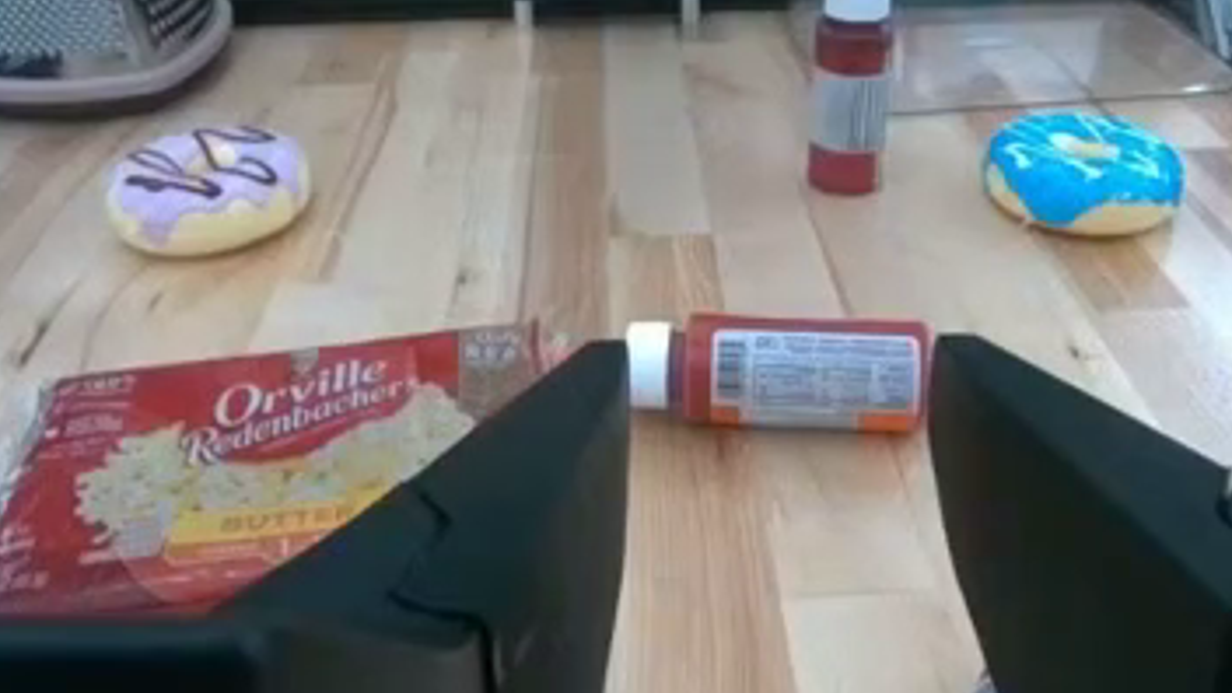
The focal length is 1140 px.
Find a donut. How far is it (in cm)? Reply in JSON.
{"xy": [1083, 176], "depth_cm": 47.4}
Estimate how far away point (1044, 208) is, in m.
0.476
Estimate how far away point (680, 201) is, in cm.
51.3
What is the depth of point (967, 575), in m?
0.096
